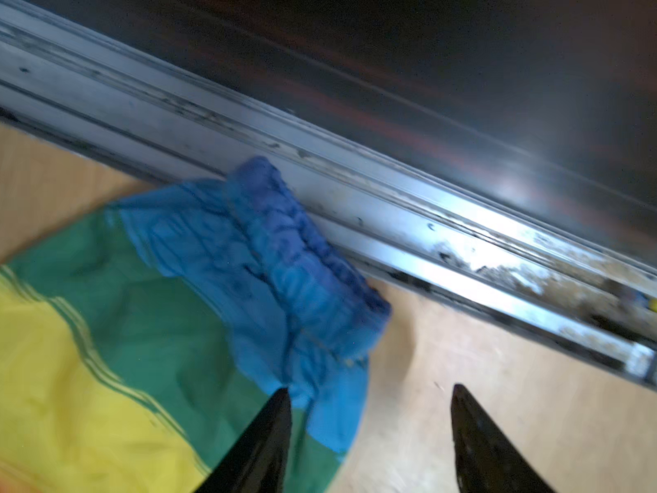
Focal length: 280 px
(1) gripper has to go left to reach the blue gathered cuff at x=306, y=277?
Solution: Yes
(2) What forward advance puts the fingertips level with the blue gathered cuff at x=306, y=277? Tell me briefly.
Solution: About 3.2 centimetres, forward only.
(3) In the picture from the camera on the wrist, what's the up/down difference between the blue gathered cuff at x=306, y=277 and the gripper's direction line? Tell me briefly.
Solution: Offset is 2.7 centimetres up.
